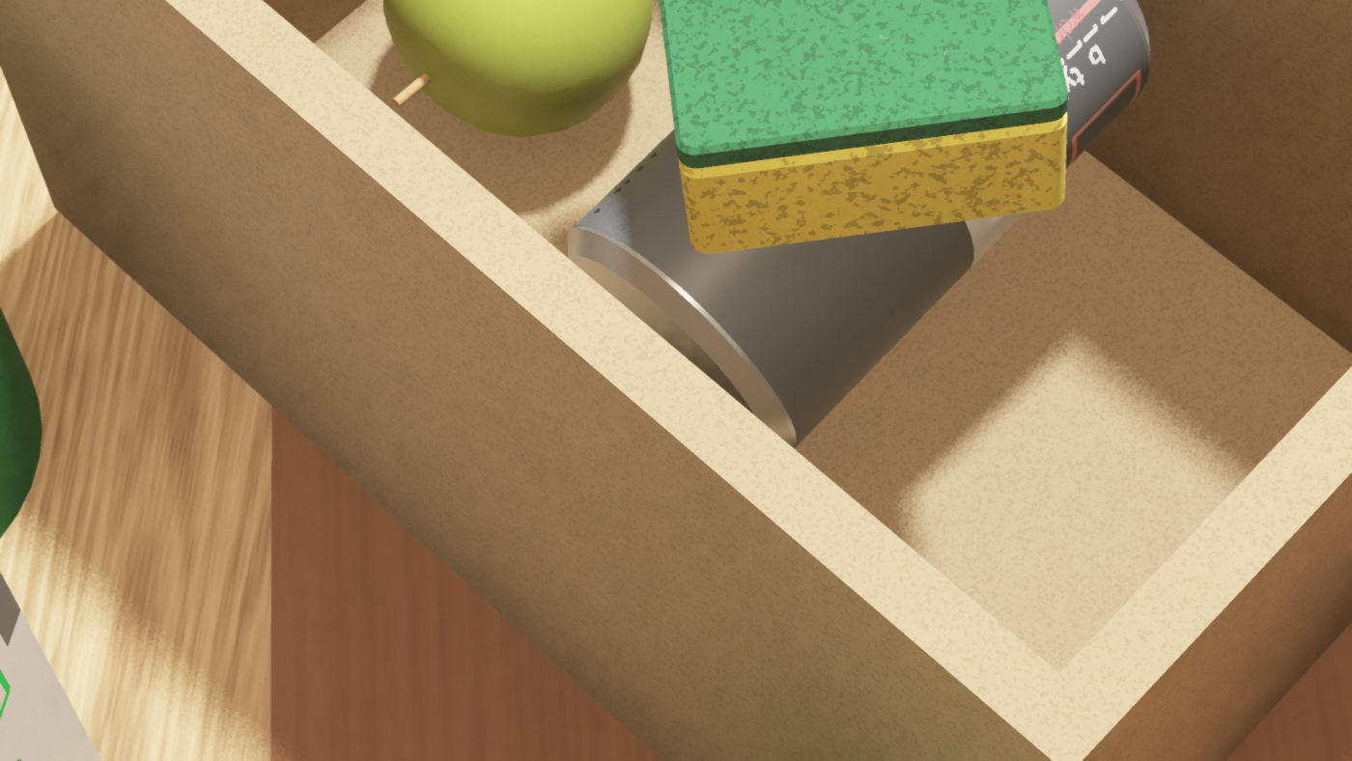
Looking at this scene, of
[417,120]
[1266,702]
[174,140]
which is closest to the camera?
[174,140]

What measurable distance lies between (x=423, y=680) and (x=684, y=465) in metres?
0.174

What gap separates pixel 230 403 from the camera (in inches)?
26.47

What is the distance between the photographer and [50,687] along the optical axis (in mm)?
569

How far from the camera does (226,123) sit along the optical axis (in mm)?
541

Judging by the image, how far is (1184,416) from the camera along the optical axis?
664mm

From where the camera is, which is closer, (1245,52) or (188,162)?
(188,162)

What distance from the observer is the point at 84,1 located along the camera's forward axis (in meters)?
0.556

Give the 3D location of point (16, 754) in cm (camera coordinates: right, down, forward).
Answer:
(-13.1, 7.4, 55.6)

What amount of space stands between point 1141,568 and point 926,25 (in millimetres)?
172

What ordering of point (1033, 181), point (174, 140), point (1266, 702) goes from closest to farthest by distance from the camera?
point (1033, 181)
point (174, 140)
point (1266, 702)

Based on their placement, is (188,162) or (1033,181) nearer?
(1033,181)

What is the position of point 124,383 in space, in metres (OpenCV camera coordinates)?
(-0.133, 0.001, 0.675)

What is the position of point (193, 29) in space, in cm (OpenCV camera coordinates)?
(-8.9, -6.5, 51.7)

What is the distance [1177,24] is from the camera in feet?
2.072

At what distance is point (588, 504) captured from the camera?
21.17 inches

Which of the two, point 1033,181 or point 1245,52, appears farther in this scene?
point 1245,52

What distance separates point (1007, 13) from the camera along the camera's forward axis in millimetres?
528

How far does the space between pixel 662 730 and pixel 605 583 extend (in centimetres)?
5.8

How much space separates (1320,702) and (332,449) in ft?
0.768

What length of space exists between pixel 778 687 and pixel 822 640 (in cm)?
3.9

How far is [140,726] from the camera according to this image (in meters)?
0.635

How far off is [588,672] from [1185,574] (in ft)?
0.631
